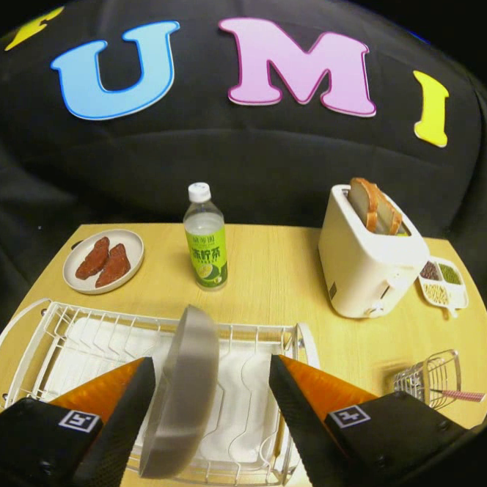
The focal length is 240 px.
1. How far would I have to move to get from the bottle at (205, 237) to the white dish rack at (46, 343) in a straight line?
375 millimeters.
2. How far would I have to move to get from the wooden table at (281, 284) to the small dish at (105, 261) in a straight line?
367 millimeters.
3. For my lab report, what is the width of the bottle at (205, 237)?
56 millimeters.
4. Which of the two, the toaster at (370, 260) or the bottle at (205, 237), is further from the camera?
The bottle.
